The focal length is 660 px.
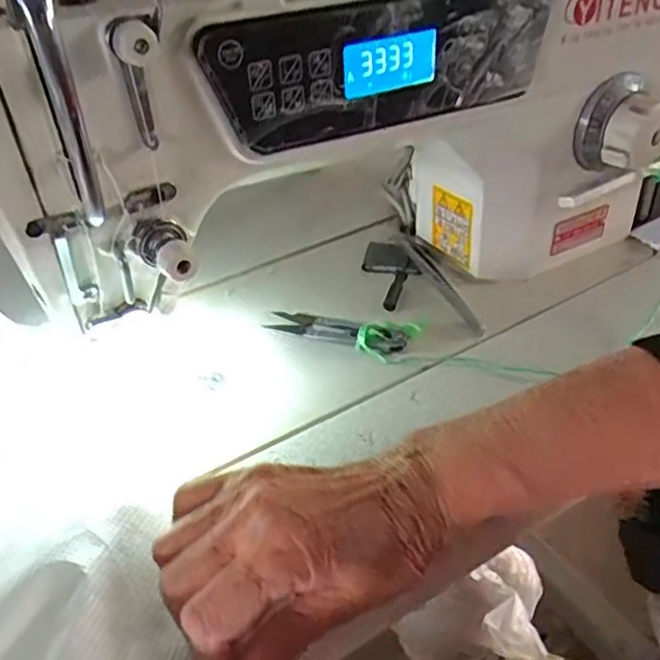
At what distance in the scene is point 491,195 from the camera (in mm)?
434

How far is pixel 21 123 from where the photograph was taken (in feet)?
0.898

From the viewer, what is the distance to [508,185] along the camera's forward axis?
0.431 meters

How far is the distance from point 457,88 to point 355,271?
0.175 m

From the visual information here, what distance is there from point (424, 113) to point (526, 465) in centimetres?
19.4

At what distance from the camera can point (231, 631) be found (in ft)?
0.798

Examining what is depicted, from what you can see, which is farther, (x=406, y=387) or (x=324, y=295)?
(x=324, y=295)

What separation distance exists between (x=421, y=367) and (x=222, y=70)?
216 millimetres

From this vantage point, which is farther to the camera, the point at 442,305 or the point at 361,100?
the point at 442,305

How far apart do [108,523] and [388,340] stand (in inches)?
8.21

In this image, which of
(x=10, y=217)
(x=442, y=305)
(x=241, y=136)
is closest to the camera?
(x=10, y=217)

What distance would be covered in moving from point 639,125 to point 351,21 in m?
0.197

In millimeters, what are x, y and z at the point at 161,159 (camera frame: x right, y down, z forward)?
(-79, -80, 310)

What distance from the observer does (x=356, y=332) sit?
17.23 inches

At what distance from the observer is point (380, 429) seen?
0.378 m

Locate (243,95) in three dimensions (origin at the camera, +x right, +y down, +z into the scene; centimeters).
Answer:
(-4.1, -11.0, 31.1)

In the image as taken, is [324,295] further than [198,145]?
Yes

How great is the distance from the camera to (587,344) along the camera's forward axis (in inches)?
16.61

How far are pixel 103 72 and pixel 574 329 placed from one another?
1.051ft

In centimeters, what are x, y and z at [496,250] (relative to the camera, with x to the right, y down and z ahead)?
(11.7, -5.6, 46.4)

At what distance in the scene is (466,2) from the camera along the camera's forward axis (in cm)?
34.2

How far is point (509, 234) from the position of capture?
1.500 ft

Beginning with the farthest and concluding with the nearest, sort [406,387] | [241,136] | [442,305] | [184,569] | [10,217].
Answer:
[442,305] → [406,387] → [241,136] → [10,217] → [184,569]
